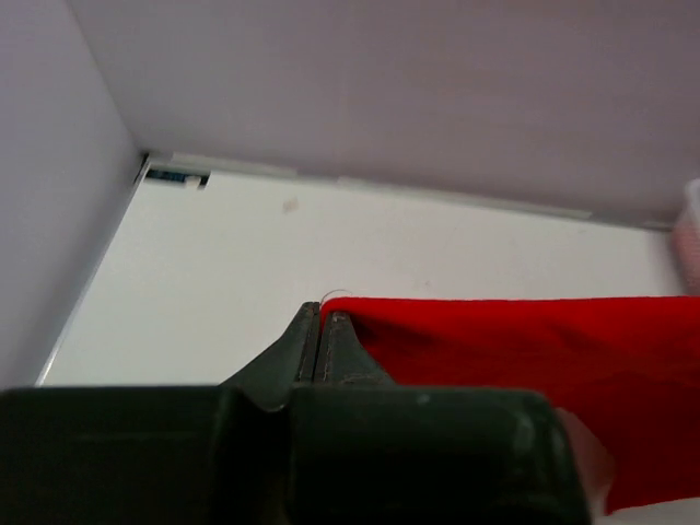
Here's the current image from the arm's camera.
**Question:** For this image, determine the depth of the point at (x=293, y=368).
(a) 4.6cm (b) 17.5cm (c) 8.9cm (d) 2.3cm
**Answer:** c

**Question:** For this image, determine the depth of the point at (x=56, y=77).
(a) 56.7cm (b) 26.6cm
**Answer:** a

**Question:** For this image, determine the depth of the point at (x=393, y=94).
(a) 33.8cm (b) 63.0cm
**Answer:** b

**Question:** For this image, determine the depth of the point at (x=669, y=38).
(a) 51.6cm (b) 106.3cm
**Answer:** a

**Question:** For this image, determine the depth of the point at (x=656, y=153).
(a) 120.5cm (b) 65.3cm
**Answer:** b

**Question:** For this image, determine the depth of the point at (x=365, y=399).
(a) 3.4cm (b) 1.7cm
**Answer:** a

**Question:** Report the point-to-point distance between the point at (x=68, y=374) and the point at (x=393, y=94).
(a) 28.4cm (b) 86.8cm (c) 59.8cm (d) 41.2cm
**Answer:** c

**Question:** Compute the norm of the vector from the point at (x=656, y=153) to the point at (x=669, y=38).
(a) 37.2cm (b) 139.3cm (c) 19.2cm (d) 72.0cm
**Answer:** c

